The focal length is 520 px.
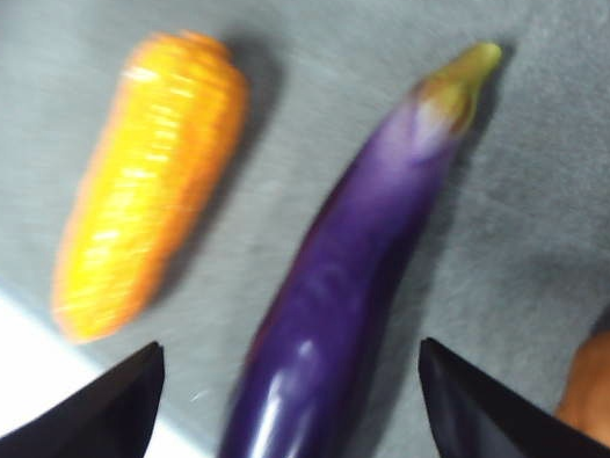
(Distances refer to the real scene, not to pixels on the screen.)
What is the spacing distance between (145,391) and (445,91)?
12.8 cm

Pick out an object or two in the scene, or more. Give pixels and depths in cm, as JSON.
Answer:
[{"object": "eggplant", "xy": [340, 304], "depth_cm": 17.0}, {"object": "corn cob", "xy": [149, 187], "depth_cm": 20.2}]

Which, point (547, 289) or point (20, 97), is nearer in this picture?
point (547, 289)

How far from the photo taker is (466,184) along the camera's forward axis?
0.190 m

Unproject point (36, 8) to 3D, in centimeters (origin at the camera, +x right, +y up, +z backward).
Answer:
(-14.3, 11.8, -27.7)

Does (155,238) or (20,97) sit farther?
(20,97)

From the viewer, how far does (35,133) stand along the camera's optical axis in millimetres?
275

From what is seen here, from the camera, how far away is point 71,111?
266 millimetres

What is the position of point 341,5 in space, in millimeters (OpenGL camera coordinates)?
(15, 89, -210)

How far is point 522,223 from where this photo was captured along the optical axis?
183 mm

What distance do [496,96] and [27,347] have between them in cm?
25.7

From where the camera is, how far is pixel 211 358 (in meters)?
0.230

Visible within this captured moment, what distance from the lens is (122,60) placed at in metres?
0.254

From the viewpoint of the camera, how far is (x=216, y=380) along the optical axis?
0.752 ft

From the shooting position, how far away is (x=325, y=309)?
170mm

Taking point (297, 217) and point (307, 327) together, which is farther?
point (297, 217)

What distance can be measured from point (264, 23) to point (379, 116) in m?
0.067
